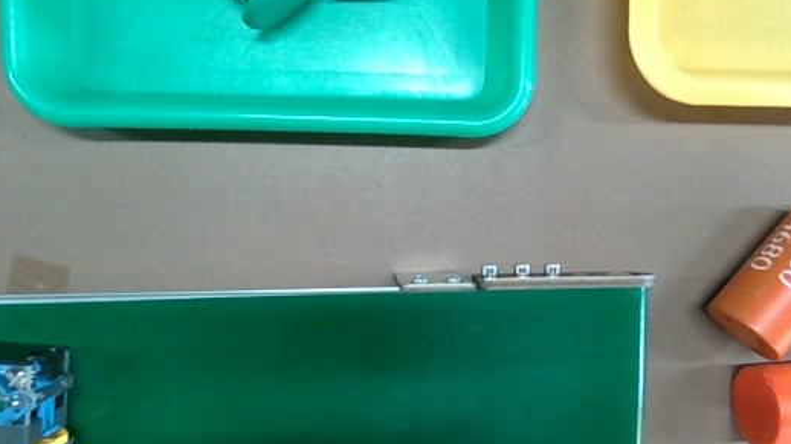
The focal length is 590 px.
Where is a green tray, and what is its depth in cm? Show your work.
Location: (122, 35)
Opposite edges: (0, 21), (533, 21)
Apparent span = 533 - 0 = 533 px
Actual span ≈ 25.2 cm
Distance = focal length * actual span / apparent span = 590 * 25.2 / 533 = 27.9 cm
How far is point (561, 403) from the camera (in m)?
0.266
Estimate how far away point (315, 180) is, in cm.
31.4
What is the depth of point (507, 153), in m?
0.320
